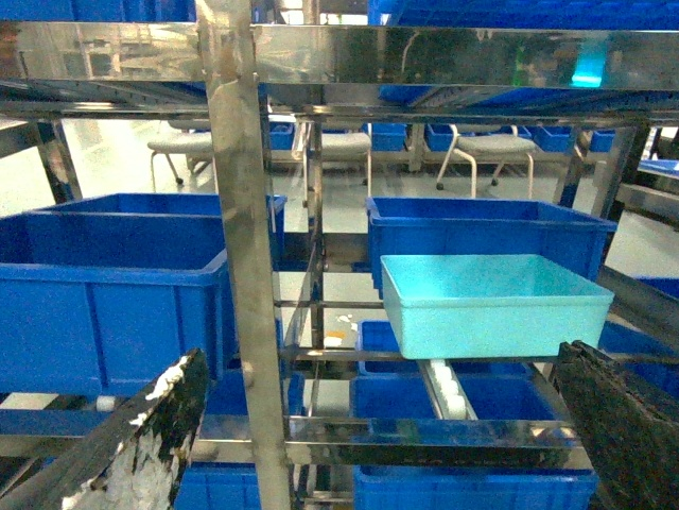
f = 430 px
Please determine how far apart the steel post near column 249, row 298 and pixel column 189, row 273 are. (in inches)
Around 4.7 inches.
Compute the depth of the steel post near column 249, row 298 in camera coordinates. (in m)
Around 0.400 metres.
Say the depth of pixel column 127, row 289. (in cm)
Around 48.1 centimetres.
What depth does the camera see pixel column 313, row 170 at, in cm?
Around 99.5 centimetres.
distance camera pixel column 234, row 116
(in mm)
Around 317 millimetres.
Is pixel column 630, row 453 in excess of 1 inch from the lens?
Yes.
